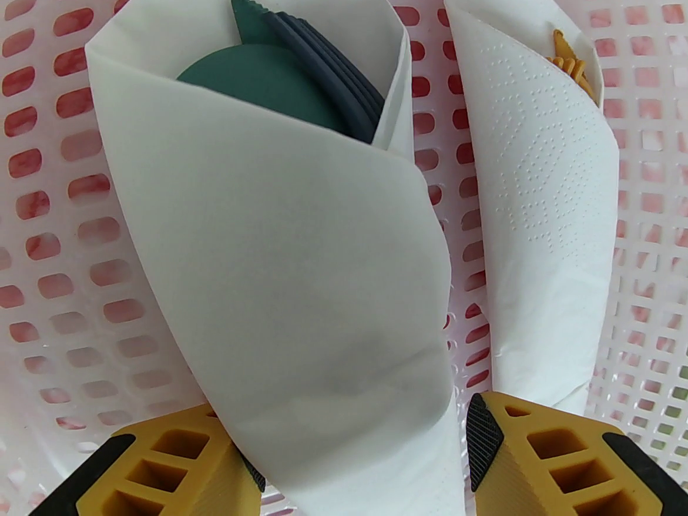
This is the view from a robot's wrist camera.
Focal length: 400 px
Expressed in the hand's own frame, the displacement to the napkin @ 547,153 is 2.0 inches to the right, 2.2 inches up and 0.9 inches forward.
